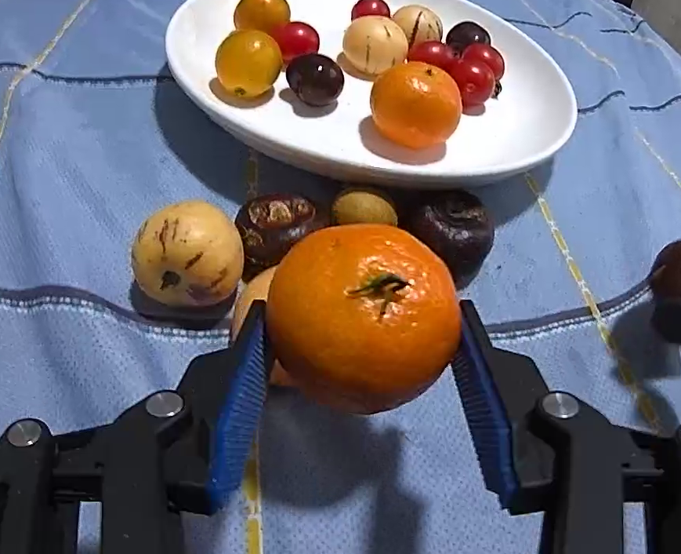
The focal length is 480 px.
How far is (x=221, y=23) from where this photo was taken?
0.924ft

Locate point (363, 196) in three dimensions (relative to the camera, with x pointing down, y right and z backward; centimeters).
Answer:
(-3.3, 0.9, -19.7)

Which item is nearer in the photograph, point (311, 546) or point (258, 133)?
point (311, 546)

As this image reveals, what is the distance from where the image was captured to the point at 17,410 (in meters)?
0.14

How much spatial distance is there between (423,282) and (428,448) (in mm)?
83

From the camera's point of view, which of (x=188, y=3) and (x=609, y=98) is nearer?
(x=188, y=3)

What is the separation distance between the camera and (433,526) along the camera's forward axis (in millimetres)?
143

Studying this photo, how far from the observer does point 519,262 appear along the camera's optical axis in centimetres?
22.2

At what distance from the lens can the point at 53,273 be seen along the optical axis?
6.73 inches

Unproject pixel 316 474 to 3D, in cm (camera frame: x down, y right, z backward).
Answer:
(6.6, -0.8, -15.1)

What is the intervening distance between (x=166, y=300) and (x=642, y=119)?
389 mm

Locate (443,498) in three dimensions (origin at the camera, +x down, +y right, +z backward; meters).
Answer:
(0.077, 0.034, -0.150)

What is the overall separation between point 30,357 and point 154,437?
0.388ft

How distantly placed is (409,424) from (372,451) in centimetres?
1.7

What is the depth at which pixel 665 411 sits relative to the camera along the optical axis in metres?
0.17

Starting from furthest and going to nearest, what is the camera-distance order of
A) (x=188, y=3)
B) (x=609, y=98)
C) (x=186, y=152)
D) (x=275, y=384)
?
(x=609, y=98), (x=188, y=3), (x=186, y=152), (x=275, y=384)

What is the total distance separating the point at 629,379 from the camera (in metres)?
0.18

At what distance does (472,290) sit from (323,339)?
124mm

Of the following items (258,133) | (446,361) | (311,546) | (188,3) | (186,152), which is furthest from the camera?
(188,3)

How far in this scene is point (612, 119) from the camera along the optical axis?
30.6cm

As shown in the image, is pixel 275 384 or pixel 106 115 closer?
pixel 275 384

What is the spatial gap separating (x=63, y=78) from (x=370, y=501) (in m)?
0.29

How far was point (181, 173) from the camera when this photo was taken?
22.4cm
